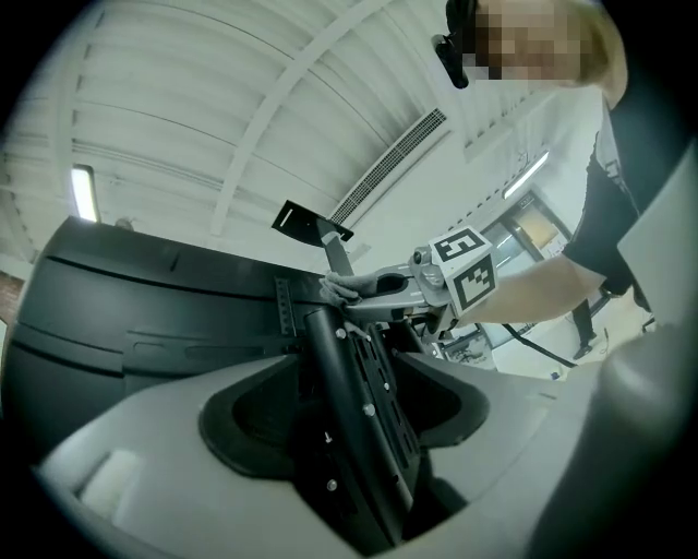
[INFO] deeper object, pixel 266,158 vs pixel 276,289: pixel 266,158
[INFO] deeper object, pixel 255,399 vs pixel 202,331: pixel 202,331
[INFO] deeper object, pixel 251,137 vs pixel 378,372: pixel 251,137
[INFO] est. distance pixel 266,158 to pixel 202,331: 1442 millimeters
